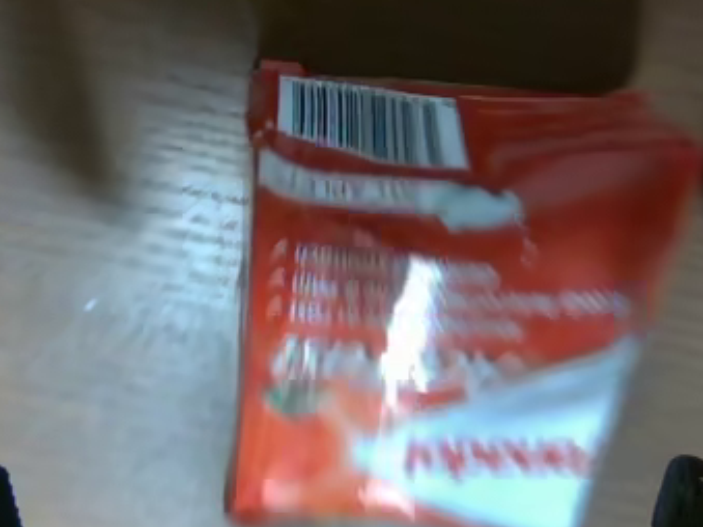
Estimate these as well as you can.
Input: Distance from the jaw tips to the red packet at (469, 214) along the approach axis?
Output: Approximately 1.9 cm.
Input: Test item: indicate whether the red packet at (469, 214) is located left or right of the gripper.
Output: Right, no doubt.
